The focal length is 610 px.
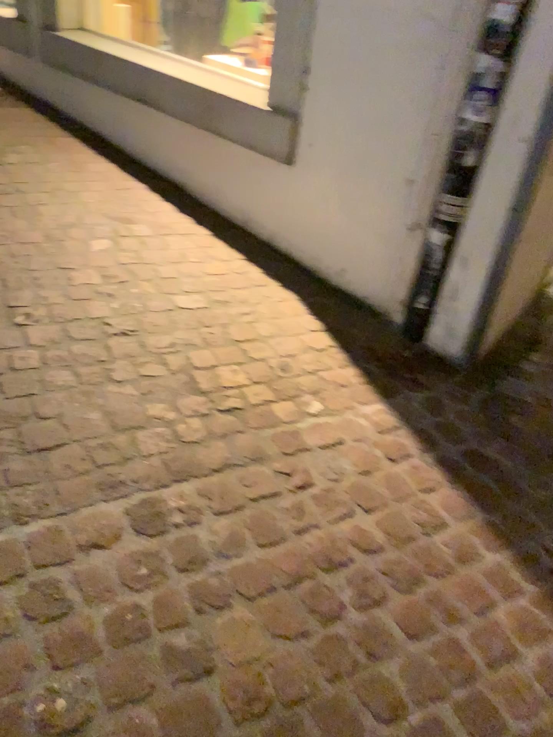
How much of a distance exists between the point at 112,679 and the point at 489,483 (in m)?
1.15

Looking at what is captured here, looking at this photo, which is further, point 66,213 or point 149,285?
point 66,213

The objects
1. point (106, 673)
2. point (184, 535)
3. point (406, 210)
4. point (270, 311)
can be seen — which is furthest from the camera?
point (270, 311)

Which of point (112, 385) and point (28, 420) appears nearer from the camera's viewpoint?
point (28, 420)

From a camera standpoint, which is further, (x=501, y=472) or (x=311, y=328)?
(x=311, y=328)

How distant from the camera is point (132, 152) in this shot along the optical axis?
123 inches

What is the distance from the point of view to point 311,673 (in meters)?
1.23

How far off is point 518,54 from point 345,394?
1.13 m

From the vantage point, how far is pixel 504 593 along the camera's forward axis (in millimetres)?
1471

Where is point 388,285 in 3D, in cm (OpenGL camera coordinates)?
(43, 29, -233)

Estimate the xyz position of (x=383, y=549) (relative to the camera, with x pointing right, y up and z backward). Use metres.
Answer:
(0.27, -0.47, -1.51)

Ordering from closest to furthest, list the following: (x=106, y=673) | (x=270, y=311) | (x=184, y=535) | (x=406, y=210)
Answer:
1. (x=106, y=673)
2. (x=184, y=535)
3. (x=406, y=210)
4. (x=270, y=311)

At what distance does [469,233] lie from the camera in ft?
6.70

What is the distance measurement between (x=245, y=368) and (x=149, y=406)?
0.37m

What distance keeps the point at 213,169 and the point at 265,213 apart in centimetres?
36

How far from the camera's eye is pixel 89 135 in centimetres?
332

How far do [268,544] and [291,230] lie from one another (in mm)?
1486

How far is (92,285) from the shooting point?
221 cm

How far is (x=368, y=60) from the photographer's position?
2.08 meters

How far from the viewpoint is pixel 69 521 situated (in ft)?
4.60

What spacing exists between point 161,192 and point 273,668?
90.9 inches

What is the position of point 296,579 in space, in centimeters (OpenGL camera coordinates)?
(5, -50, -140)

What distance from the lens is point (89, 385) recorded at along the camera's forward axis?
178cm
